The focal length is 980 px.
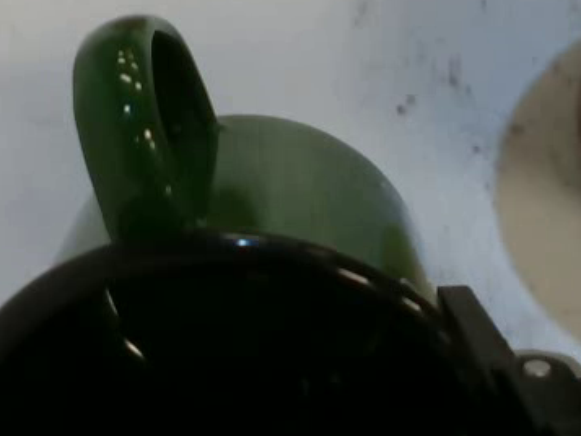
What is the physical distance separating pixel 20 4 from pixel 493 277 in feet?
0.544

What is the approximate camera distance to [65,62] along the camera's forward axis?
29.5 centimetres

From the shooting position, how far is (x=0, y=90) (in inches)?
11.71

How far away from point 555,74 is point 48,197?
14.7 cm

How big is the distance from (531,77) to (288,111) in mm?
67

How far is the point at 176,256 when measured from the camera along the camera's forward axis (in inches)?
5.35

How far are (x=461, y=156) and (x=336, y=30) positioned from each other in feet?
0.171

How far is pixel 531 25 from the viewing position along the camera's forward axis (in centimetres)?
27.1

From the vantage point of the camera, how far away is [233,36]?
0.943 ft

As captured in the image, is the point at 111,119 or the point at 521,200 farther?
the point at 521,200

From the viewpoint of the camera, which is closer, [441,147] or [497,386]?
[497,386]

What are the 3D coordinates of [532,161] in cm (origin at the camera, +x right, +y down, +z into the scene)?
(6.4, -1.5, 26.3)

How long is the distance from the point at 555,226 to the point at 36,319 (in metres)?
0.158

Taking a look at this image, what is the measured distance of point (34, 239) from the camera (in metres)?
0.284

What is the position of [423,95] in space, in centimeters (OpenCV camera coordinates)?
(3.7, -3.4, 27.2)

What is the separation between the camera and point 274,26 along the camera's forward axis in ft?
0.937

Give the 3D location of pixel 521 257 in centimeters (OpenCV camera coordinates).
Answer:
(6.0, 1.0, 25.8)

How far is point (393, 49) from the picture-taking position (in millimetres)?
277

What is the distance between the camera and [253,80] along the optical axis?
0.283 meters

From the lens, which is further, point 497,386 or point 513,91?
point 513,91

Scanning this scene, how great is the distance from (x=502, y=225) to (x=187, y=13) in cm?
11.1
